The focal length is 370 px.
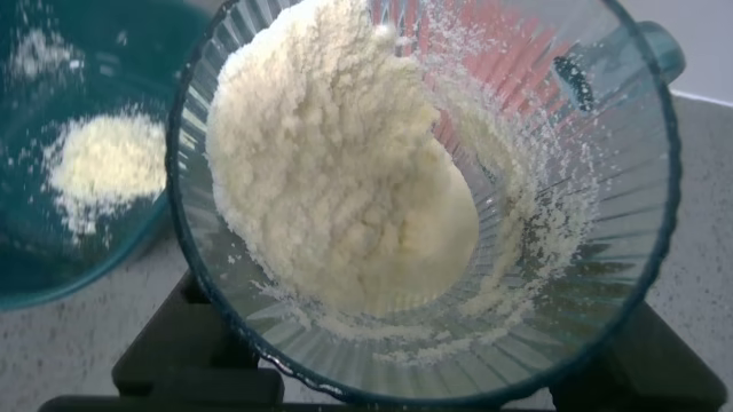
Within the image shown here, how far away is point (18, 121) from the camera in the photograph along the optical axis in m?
0.280

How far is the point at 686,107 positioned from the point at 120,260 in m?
0.519

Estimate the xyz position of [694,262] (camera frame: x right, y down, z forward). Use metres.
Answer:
(0.292, 0.046, 0.325)

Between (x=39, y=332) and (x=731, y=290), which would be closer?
(x=39, y=332)

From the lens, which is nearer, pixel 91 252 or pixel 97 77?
pixel 91 252

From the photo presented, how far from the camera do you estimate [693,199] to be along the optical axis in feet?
1.136

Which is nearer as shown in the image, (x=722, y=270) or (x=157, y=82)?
(x=157, y=82)

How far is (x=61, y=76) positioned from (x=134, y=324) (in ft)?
0.675

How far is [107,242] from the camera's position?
25.8cm

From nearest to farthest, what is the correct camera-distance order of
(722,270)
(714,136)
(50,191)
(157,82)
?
1. (50,191)
2. (157,82)
3. (722,270)
4. (714,136)

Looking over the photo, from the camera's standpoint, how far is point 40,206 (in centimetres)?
25.9

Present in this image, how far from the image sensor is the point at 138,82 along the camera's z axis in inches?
11.73

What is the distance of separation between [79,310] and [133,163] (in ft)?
0.359

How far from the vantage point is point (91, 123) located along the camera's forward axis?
0.941 ft

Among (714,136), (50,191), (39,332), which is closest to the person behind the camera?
(39,332)

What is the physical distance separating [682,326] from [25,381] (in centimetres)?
48.0

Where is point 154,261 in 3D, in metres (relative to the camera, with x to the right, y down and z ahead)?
(-0.151, 0.037, 0.266)

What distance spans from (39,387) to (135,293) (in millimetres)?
75

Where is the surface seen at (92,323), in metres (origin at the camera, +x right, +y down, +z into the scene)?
(-0.183, 0.076, 0.247)

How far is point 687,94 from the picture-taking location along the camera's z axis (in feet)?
1.275

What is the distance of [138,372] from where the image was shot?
0.068 meters

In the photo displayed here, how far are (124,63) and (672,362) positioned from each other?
1.197ft

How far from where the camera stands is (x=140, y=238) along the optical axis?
0.646 ft
